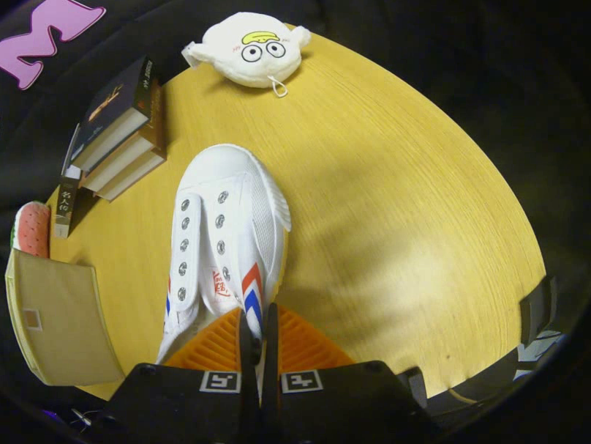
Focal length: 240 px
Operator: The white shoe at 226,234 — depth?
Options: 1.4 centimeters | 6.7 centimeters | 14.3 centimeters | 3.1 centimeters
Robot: 14.3 centimeters
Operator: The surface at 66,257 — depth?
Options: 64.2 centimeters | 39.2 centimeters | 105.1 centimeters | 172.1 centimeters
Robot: 39.2 centimeters
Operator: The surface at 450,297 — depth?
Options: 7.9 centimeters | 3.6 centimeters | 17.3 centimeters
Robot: 17.3 centimeters
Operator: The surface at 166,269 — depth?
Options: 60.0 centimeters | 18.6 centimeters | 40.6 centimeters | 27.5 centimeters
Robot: 27.5 centimeters
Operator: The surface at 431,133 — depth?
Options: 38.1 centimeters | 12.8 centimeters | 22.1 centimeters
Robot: 22.1 centimeters
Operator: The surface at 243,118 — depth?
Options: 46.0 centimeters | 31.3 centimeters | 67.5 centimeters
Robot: 31.3 centimeters
